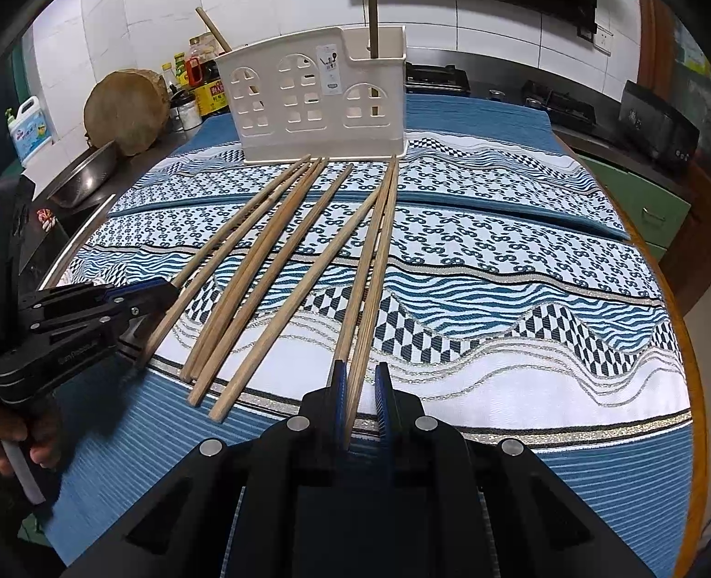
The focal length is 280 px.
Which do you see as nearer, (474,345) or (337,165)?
(474,345)

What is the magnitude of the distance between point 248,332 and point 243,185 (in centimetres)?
17.8

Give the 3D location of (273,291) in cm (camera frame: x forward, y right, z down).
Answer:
(17.3, -5.1, 0.1)

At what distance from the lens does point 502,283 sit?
0.526ft

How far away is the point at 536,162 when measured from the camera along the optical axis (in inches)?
10.08

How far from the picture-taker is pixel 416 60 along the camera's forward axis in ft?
2.49

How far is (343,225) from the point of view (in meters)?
0.20

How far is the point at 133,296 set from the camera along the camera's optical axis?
142 mm

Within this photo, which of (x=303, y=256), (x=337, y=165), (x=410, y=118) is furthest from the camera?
(x=410, y=118)

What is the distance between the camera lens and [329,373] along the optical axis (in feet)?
0.44

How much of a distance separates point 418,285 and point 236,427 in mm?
129

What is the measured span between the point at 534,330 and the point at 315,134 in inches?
10.22

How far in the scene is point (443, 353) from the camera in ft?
0.45

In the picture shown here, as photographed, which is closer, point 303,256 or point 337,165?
point 303,256

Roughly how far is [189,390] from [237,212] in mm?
157

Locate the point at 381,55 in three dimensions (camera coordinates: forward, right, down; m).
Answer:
(0.185, 0.022, -0.204)

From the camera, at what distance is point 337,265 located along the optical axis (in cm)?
18.2
